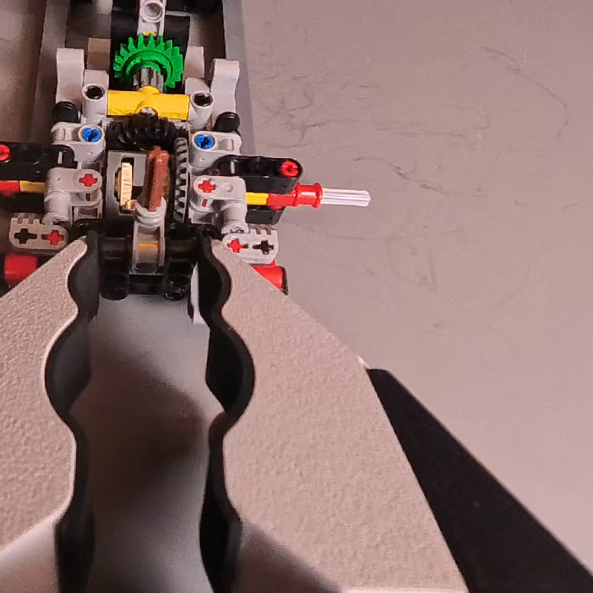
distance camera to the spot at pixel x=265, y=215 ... 7 inches
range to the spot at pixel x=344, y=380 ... 4 inches
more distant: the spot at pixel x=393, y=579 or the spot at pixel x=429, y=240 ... the spot at pixel x=429, y=240
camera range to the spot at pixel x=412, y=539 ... 3 inches
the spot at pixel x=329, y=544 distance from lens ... 3 inches
